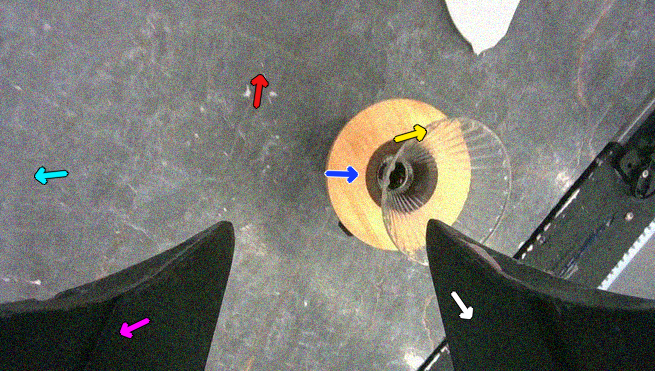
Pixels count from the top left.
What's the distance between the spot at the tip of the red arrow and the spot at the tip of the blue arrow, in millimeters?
151

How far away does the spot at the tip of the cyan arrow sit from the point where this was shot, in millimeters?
303

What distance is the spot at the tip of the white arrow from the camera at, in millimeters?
101

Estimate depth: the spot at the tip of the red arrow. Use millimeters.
328

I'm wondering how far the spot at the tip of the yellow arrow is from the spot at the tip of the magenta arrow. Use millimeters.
174

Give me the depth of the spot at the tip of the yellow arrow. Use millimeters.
199

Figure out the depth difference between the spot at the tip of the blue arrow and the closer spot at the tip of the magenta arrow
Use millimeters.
187

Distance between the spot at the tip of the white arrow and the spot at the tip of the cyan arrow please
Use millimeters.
375

